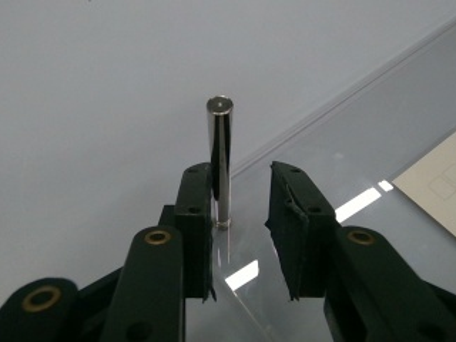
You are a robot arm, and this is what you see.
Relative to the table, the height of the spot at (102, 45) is 0.0 centimetres.
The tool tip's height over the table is 2.1 centimetres.
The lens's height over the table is 12.1 centimetres.
